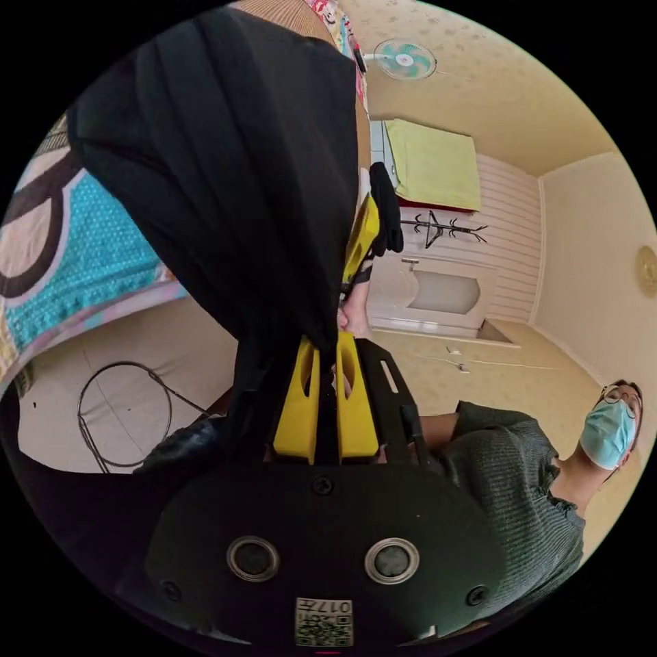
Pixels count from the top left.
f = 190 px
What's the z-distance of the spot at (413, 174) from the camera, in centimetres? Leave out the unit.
154.5
